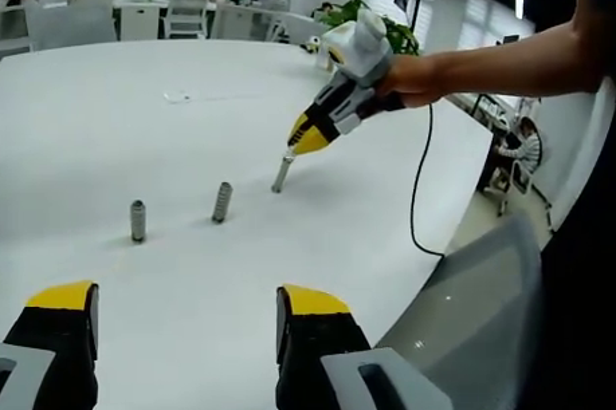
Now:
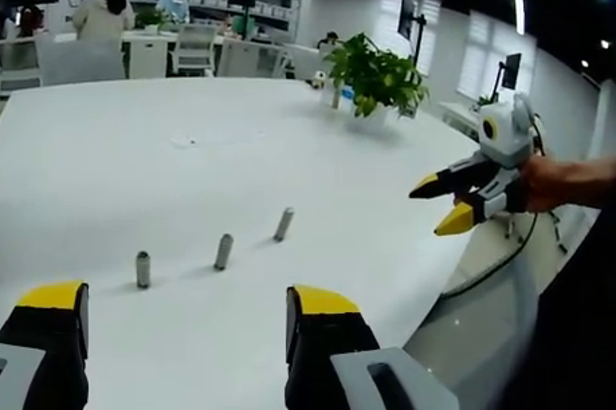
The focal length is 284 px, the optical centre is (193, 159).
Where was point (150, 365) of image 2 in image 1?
[147, 323]
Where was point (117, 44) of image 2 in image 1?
[108, 10]
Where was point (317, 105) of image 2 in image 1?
[311, 67]
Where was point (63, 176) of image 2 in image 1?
[54, 133]
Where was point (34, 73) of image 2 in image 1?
[24, 41]
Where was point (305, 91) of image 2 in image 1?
[299, 55]
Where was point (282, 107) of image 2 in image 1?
[276, 68]
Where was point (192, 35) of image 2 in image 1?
[184, 1]
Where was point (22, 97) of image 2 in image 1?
[12, 61]
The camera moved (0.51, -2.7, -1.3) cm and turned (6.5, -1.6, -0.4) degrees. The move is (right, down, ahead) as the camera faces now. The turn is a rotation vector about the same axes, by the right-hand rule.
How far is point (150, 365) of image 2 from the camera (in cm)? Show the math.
Match in image 1: (147, 323)
Lens distortion: too large to triangulate
Depth by eye ~ 22.5 cm
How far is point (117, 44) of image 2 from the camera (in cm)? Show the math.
Match in image 1: (108, 10)
Lens distortion: too large to triangulate
Depth by eye ~ 130.8 cm
